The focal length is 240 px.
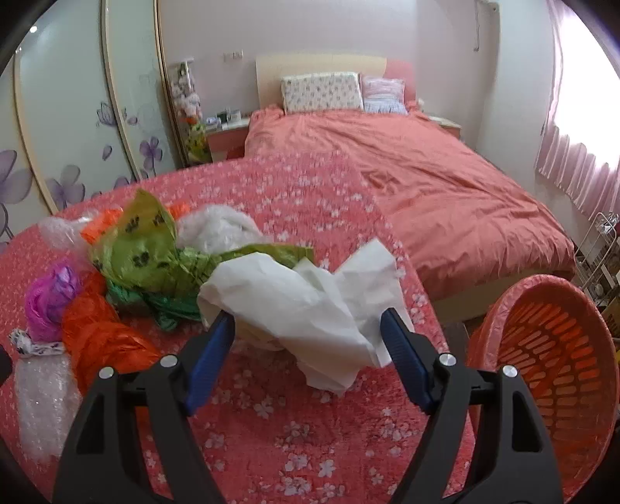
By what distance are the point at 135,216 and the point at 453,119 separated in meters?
3.065

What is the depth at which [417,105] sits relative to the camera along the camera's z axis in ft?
6.122

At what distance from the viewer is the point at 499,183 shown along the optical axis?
856 mm

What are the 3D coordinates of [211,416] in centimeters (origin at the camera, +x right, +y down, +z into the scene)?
(-5.7, 9.5, 10.7)

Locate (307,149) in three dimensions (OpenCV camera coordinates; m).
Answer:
(-0.007, -0.517, 1.102)

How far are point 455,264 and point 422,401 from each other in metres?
0.562

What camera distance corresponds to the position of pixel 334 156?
1.163 ft

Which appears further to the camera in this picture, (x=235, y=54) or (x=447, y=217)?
(x=235, y=54)

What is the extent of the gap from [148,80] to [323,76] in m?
1.530

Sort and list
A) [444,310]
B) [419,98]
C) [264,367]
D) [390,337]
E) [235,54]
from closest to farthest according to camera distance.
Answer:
[390,337] < [264,367] < [444,310] < [235,54] < [419,98]

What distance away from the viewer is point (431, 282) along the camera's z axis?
52.1cm

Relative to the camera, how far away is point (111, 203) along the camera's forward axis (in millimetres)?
315

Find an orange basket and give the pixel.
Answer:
[550,372]

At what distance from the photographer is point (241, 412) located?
110 mm

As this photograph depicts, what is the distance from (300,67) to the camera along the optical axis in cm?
162.8

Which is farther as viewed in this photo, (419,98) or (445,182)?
(419,98)

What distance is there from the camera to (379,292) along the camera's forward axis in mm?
121

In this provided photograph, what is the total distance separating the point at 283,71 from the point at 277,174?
2.007 metres
